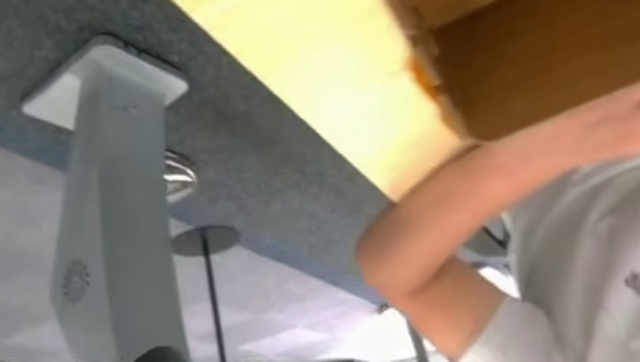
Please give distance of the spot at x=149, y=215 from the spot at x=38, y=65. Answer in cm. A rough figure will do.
44 cm.

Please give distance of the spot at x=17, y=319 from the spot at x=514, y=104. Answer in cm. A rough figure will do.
294 cm.

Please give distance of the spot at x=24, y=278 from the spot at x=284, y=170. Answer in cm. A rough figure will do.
115 cm.

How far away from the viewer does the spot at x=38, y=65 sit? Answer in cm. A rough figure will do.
144 cm.

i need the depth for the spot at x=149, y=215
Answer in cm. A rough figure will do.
139 cm.

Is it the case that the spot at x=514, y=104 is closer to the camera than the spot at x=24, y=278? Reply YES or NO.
YES.

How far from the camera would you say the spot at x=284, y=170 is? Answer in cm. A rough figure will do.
213 cm.

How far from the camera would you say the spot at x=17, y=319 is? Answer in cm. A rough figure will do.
275 cm.

